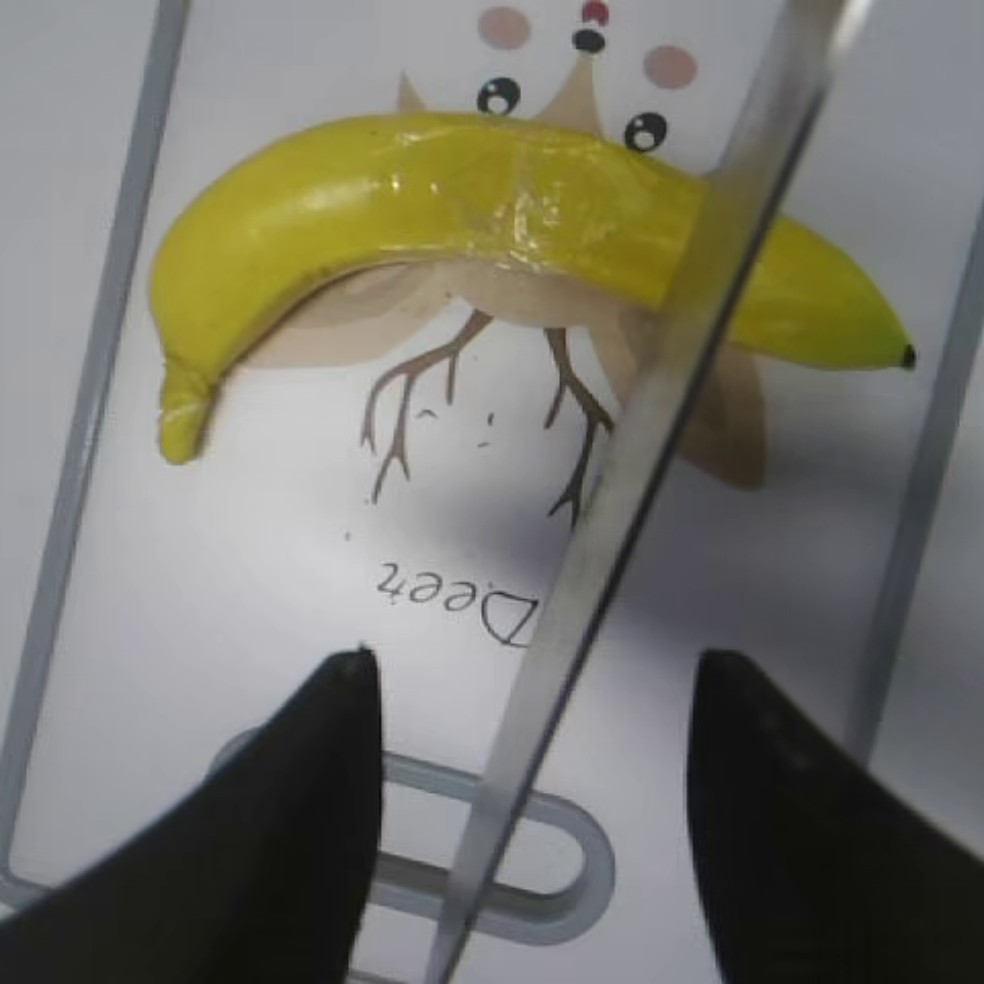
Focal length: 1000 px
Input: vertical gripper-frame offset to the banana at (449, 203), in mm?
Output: up: 48
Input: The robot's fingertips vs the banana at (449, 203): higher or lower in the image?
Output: lower
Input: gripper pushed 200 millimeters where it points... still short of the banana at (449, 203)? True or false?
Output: false
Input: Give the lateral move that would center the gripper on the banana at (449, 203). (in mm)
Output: left: 17
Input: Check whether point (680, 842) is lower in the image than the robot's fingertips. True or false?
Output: true
